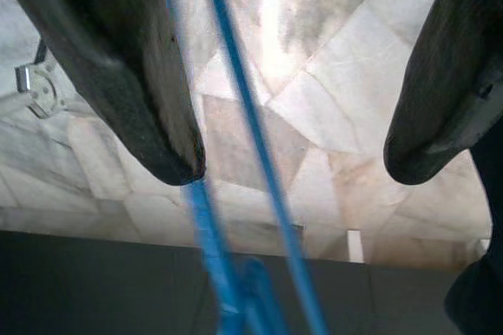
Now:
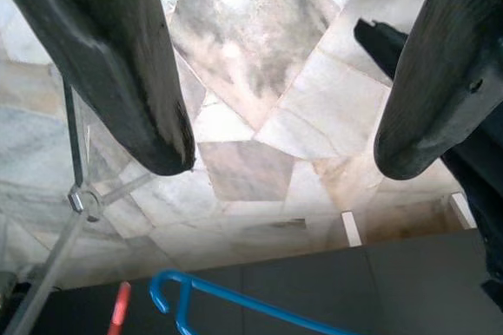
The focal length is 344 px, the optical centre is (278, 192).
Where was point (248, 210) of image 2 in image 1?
[242, 198]
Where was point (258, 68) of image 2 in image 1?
[292, 13]
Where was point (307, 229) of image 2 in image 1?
[304, 241]
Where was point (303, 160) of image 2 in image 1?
[318, 149]
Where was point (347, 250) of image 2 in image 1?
[347, 263]
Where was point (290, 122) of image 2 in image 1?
[314, 94]
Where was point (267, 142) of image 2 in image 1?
[281, 114]
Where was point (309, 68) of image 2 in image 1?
[351, 28]
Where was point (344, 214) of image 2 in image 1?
[350, 233]
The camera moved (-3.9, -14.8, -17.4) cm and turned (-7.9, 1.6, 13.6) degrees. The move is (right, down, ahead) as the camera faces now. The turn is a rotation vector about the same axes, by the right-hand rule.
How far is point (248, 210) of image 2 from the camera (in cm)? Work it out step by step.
Match in image 1: (242, 198)
Lens distortion: small
Without the rotation = (242, 198) rotated by (7.9, -1.6, -13.6) degrees = (229, 160)
Shift in y = 160 - 210 = -50 px
Pixels from centre = 160 - 192 = -32 px
Depth = (focal length * move down - pixels from centre * move ahead) / shift = (344 * (-14.8) - (-32) * (-17.4)) / (-50) = (-5091.2 - 556.8) / (-50) = -5648 / (-50) = 113.0 cm
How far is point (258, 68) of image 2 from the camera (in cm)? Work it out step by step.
Match in image 1: (292, 13)
Lens distortion: small
Without the rotation = (292, 13) rotated by (7.9, -1.6, -13.6) degrees = (231, -49)
Shift in y = -49 - 68 = -117 px
Pixels from centre = -49 - 192 = -241 px
Depth = (focal length * move down - pixels from centre * move ahead) / shift = (344 * (-14.8) - (-241) * (-17.4)) / (-117) = (-5091.2 - 4193.4) / (-117) = -9284.6 / (-117) = 79.4 cm
